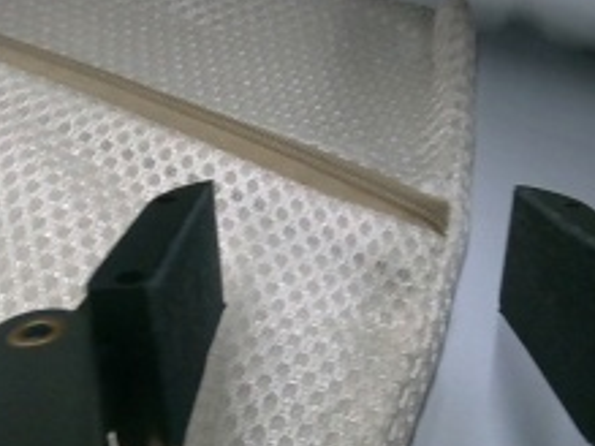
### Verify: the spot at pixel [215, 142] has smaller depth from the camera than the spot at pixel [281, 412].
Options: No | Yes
No

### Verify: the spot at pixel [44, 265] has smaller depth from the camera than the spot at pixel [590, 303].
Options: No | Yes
No

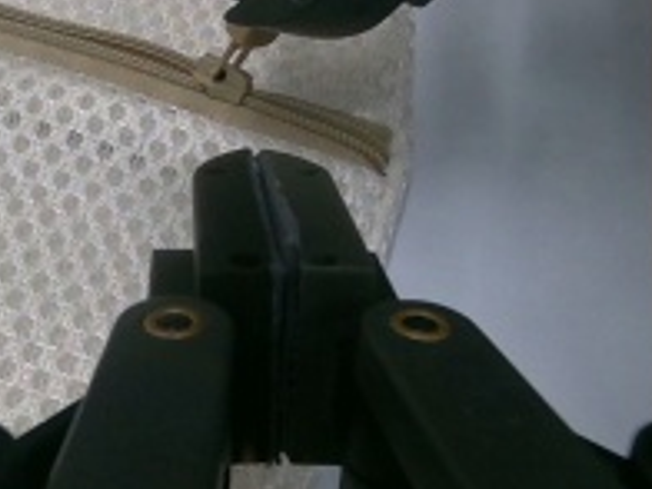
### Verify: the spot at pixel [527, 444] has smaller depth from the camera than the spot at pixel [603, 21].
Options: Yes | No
Yes

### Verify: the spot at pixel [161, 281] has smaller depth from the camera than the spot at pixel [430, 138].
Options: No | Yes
Yes

